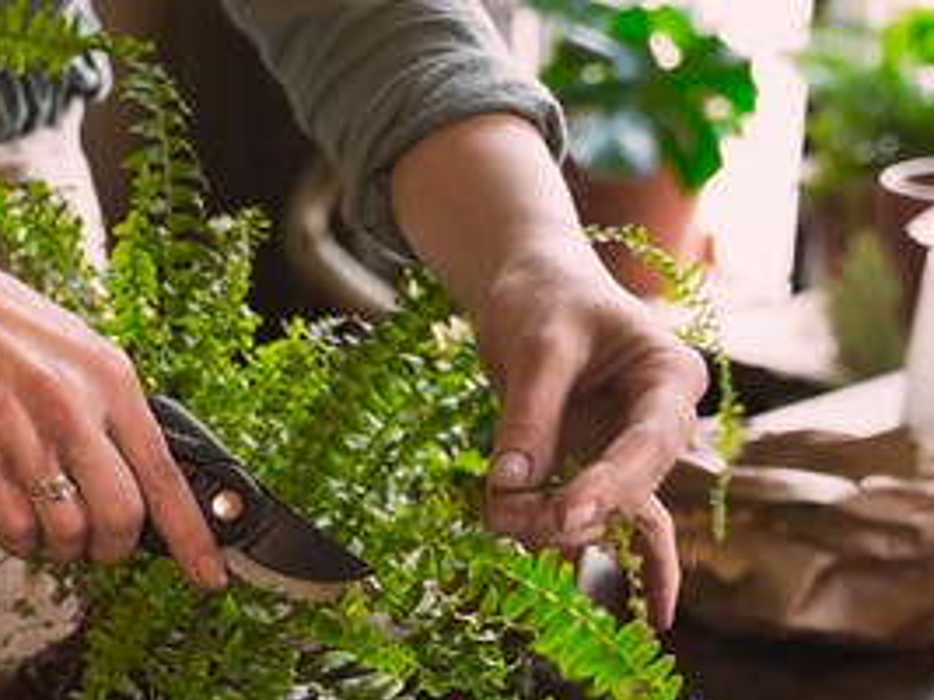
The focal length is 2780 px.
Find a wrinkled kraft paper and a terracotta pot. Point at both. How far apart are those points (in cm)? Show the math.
Wrinkled kraft paper: pixel (830, 540), depth ≈ 130.3 cm
Terracotta pot: pixel (648, 215), depth ≈ 184.9 cm
Difference in the image plane ≈ 20.7 cm
Depth difference = 184.9 - 130.3 = 54.6 cm
Total distance = √(difference in the image plane² + depth difference²) = √(20.7² + 54.6²) = 58.4 cm
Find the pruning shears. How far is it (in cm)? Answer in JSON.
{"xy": [218, 495], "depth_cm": 93.6}
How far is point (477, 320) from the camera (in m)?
1.070
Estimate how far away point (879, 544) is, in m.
1.291
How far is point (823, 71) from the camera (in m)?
2.015
